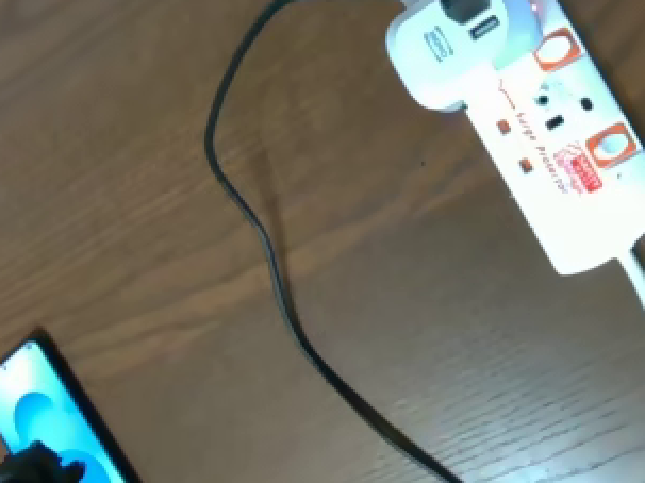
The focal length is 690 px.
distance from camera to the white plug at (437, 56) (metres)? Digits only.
0.312

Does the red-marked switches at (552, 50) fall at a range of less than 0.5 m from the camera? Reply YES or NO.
YES.

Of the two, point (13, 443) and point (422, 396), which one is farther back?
point (13, 443)

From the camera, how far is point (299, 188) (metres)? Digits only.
0.409

